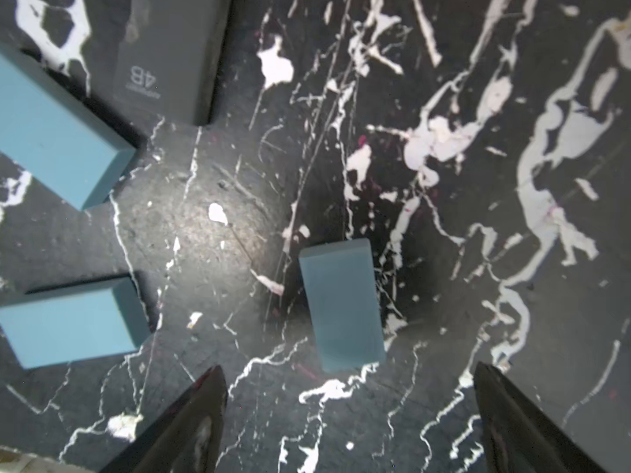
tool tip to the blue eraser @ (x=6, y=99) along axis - 2.8 centimetres
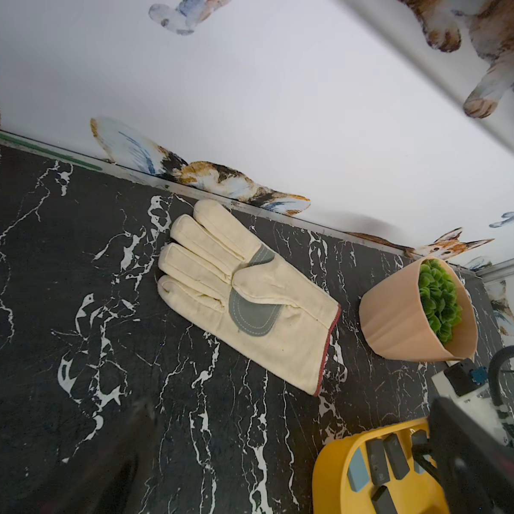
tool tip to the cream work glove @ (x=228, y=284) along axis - 22.5 centimetres
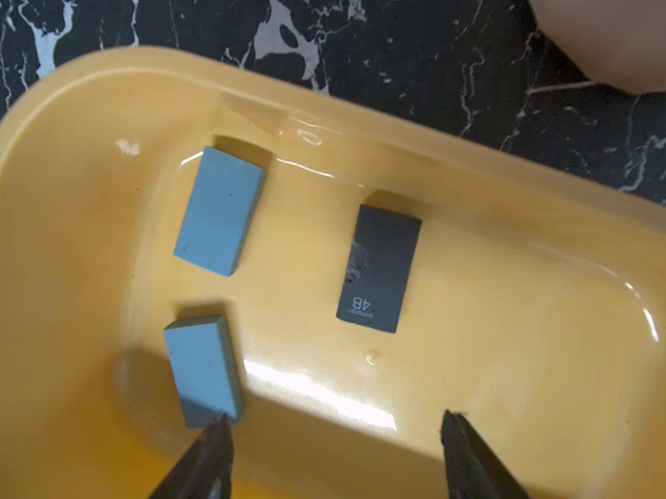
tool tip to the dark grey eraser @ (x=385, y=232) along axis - 6.2 centimetres
